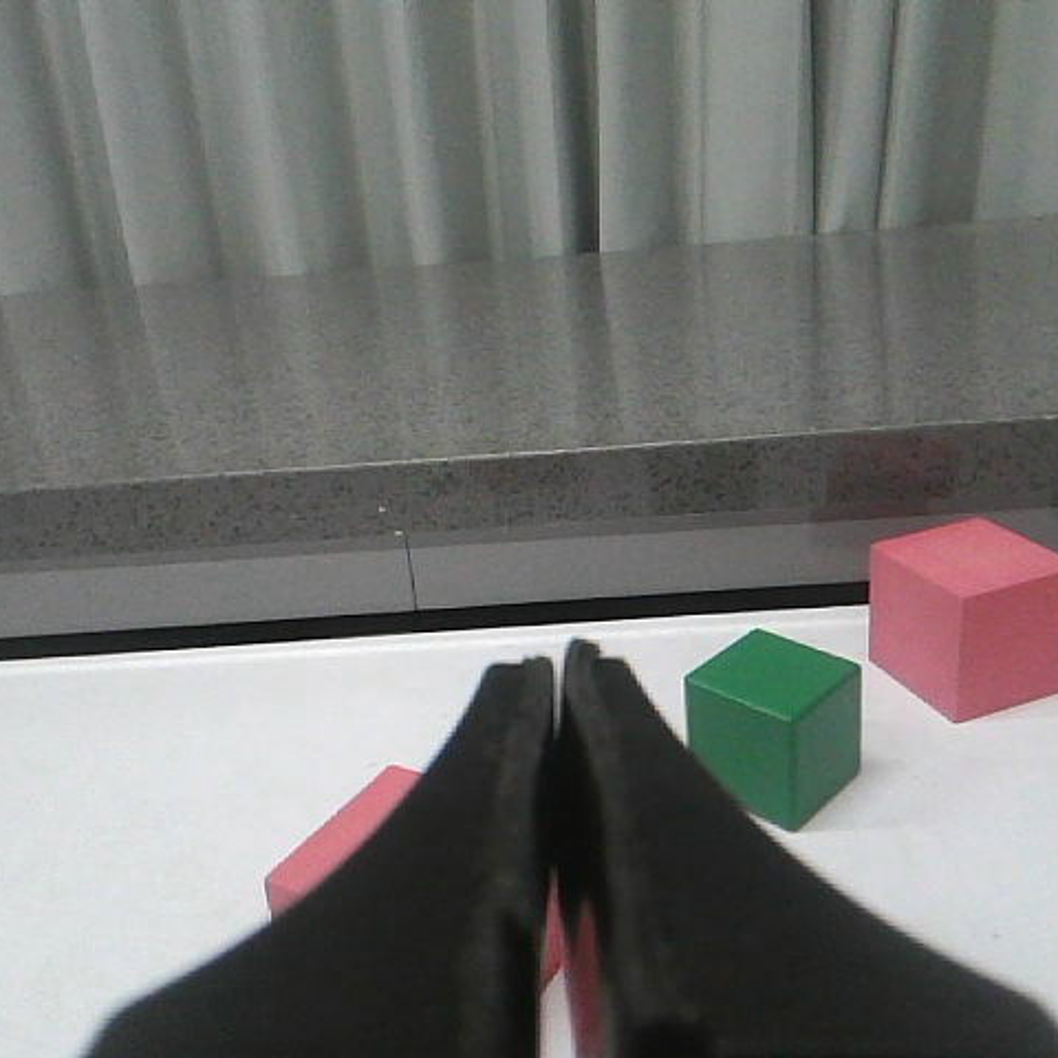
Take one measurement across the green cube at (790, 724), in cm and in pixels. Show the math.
Actual size ≈ 6.9 cm
Endpoints: (719, 653), (847, 781)
Size in the image = sqrt((847 - 719)^2 + (781 - 653)^2) = 181 px
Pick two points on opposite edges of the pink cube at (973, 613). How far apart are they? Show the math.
Actual size ≈ 9.1 cm
Endpoints: (971, 717), (976, 519)
Size in the image = sqrt((976 - 971)^2 + (717 - 519)^2) = 198 px
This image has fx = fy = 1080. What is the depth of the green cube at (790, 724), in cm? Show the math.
Distance = focal length * actual size / size in the image = 1080 * 6.9 / 181 = 41.2 cm
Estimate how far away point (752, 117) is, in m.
1.087
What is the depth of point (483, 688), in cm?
11.4
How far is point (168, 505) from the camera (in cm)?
54.7
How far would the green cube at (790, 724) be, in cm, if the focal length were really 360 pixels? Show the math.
Distance = focal length * actual size / size in the image = 360 * 6.9 / 181 = 13.7 cm
